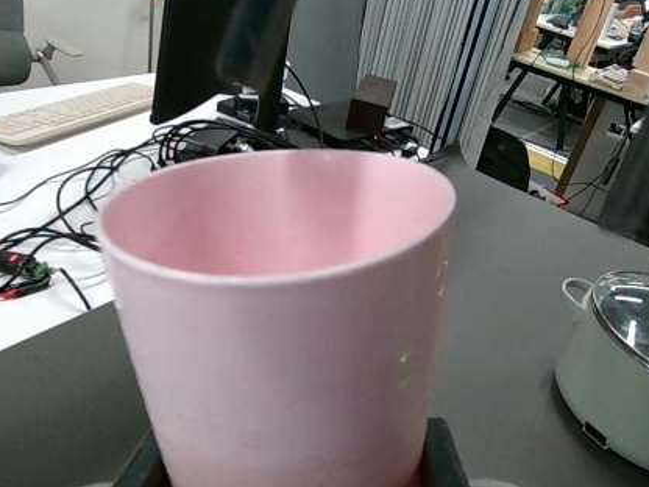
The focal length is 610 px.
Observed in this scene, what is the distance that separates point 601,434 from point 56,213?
793 mm

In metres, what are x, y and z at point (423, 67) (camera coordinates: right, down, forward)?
(0.416, -0.736, 2.526)

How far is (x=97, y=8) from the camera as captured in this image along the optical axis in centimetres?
243.0

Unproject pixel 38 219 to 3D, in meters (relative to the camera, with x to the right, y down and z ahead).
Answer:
(-0.415, -0.035, 0.884)

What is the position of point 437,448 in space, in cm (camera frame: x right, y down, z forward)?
(2.6, 4.7, 13.8)

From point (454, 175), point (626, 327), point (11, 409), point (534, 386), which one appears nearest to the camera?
point (11, 409)

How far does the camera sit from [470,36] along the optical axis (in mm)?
1263

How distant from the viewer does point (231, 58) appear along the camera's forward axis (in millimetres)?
168

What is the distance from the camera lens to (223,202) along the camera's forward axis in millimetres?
145

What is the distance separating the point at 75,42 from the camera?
2421 mm

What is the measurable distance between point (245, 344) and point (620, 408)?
67.5 cm

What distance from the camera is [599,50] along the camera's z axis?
2.657 m

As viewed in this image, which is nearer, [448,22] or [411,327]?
[411,327]

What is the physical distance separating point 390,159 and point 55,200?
2.969ft

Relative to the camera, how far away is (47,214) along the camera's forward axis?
90.0cm

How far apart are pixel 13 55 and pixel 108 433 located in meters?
1.732

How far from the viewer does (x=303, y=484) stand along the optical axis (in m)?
0.107

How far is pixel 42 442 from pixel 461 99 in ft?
3.538

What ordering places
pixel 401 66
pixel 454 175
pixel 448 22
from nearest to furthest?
pixel 454 175 < pixel 448 22 < pixel 401 66

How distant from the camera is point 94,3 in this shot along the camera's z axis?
2.409 metres

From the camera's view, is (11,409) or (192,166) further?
(11,409)

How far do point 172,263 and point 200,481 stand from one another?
4.7 centimetres

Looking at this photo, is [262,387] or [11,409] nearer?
[262,387]
